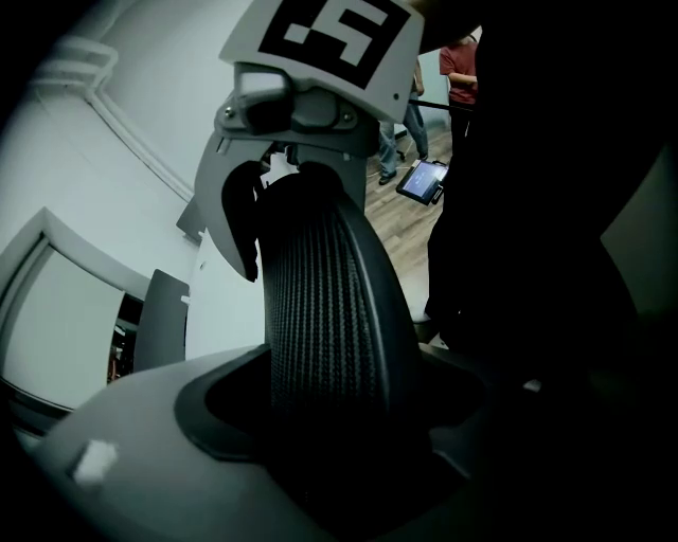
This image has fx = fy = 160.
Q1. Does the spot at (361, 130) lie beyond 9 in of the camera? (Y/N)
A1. N.

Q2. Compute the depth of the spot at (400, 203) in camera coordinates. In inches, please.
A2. About 62.0 in.

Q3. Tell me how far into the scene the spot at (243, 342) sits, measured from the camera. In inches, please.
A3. About 18.7 in.

